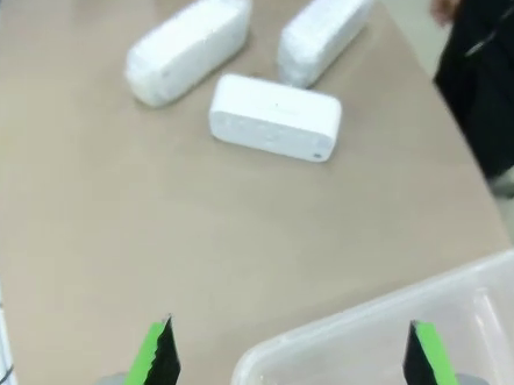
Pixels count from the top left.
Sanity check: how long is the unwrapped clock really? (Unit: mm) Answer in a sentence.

I make the unwrapped clock about 133 mm.

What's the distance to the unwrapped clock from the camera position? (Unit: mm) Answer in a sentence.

It's roughly 417 mm from the lens.

